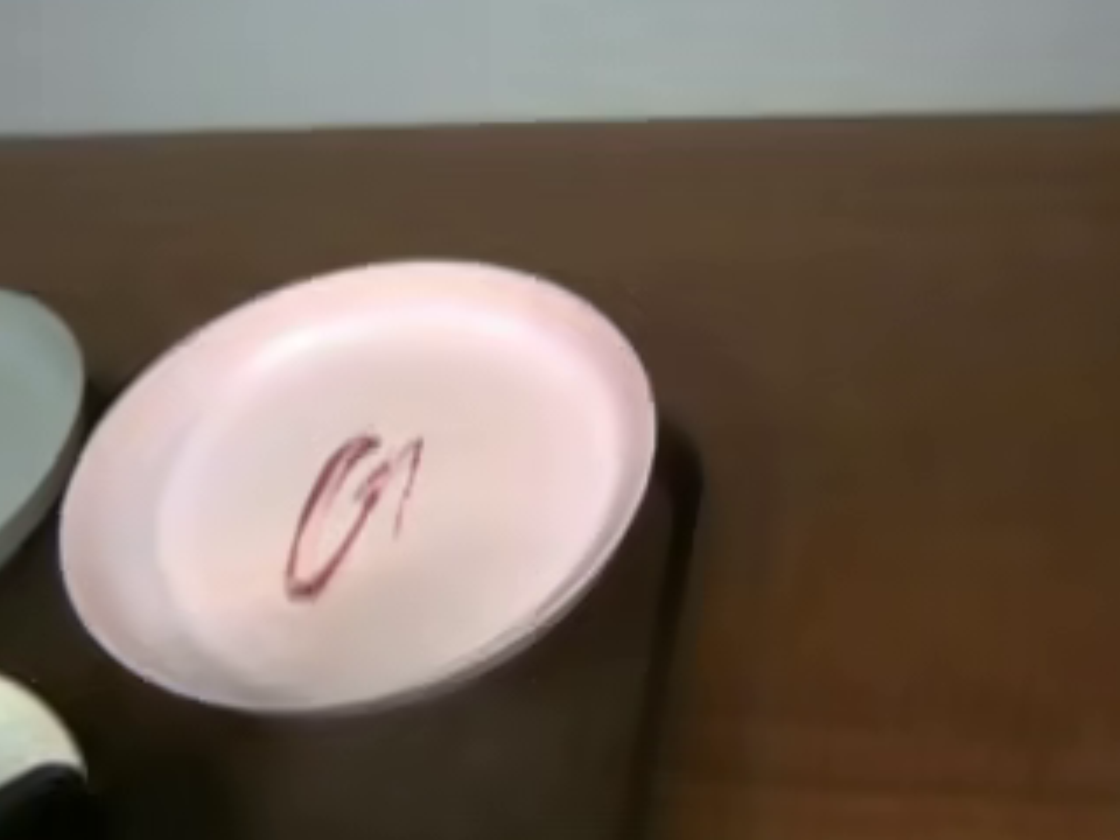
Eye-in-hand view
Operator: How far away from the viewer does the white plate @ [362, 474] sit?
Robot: Around 37.7cm.
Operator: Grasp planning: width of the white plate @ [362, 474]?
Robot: Approximately 18.5cm.
